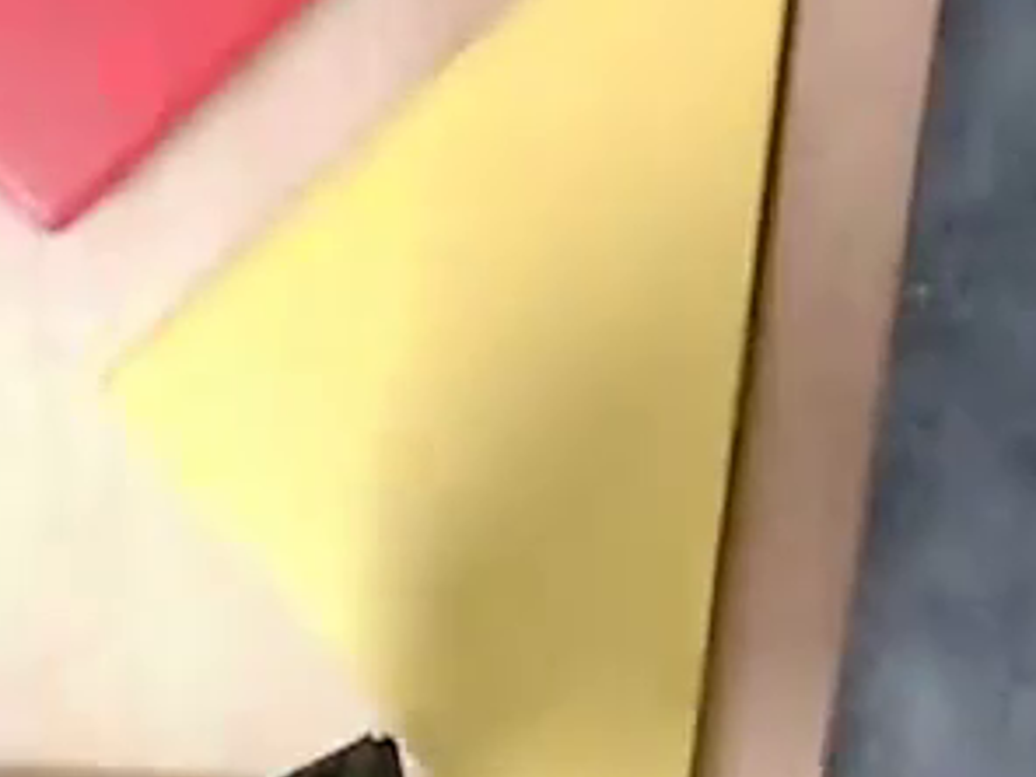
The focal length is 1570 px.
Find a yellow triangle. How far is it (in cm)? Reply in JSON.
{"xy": [456, 400], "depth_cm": 12.5}
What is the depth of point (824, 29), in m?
0.112
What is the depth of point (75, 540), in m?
0.135
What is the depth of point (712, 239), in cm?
11.8
